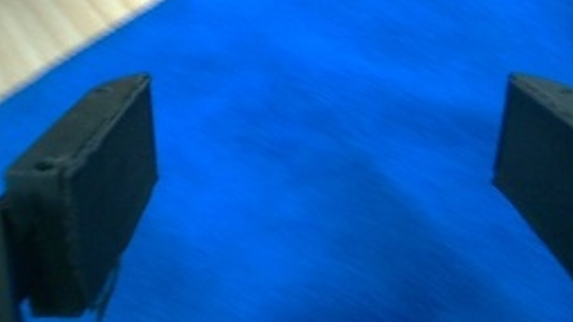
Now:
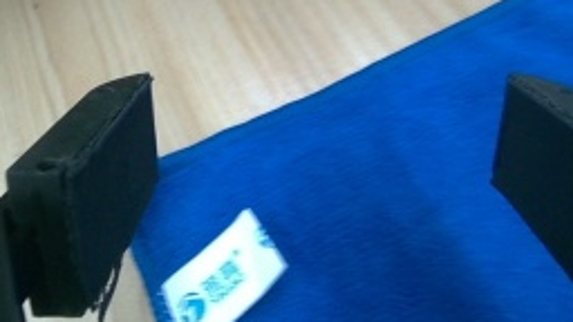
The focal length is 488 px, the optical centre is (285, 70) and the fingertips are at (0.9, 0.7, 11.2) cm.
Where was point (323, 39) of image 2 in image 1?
[7, 54]
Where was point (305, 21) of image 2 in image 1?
out of view
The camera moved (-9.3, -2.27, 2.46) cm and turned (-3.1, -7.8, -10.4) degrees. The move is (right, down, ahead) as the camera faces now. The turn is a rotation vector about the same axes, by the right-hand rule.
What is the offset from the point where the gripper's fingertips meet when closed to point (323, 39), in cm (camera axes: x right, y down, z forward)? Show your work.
In image 1: (7, 54)
Lens distortion: small
With the camera's turn undone = (7, 54) rotated by (3.1, 7.8, 10.4) degrees = (97, -12)
Disparity in x = 97 - 323 = -226 px
Pixels from centre = 97 - 285 = -188 px
Depth = (focal length · move right - pixels from centre · move ahead) / disparity = (488 · (-9.3) - (-188) · 2.46) / (-226) = (-4538.4 - (-462.48)) / (-226) = -4075.92 / (-226) = 18.0 cm
Right of the camera = (x - centre x) · depth / focal length = (323 - 285) · 18.0 / 488 = 1.4 cm
Down from the camera = (y - centre y) · depth / focal length = (39 - 70) · 18.0 / 488 = -1.1 cm
Offset = (right, down, depth) - fingertips = (1.4, -1.1, 18.0) - (0.9, 0.7, 11.2) = (0.5, -1.8, 6.8) cm
Between the fingers? no
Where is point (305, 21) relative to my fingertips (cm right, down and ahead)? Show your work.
In image 1: out of view, so can't triangulate
Estimated depth ≈ 18.4 cm
Right of the camera = (x - centre x) · depth / focal length = (305 - 285) · 18.4 / 488 = 0.8 cm
Down from the camera = (y - centre y) · depth / focal length = (21 - 70) · 18.4 / 488 = -1.8 cm
Offset = (right, down, depth) - fingertips = (0.8, -1.8, 18.4) - (0.9, 0.7, 11.2) = (-0.1, -2.5, 7.2) cm
Between the fingers? no
